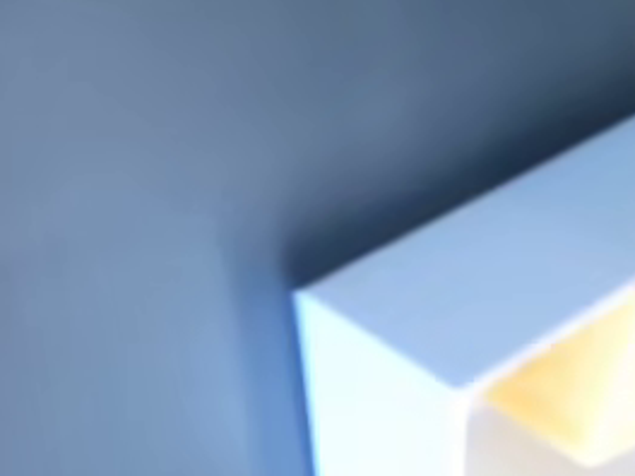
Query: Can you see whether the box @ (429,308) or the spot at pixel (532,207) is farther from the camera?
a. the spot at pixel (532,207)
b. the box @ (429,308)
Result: a.
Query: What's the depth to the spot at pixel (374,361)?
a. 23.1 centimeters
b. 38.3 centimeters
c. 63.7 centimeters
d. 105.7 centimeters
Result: a.
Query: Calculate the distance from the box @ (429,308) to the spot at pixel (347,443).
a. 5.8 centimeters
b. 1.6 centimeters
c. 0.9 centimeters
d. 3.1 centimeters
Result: a.
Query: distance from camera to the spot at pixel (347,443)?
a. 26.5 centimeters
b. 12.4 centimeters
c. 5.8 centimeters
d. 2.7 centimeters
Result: a.
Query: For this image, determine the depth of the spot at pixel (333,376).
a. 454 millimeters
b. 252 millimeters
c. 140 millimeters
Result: b.
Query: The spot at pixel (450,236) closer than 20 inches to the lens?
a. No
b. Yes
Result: b.
